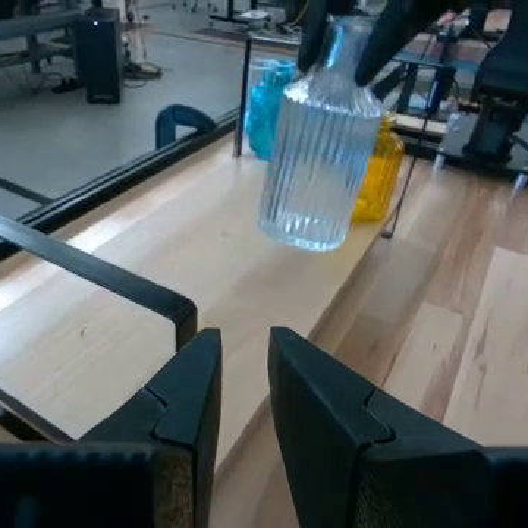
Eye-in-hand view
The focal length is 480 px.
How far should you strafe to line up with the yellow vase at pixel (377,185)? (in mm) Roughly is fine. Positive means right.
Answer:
150
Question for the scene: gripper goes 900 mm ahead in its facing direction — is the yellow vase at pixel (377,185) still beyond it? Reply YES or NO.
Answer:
NO
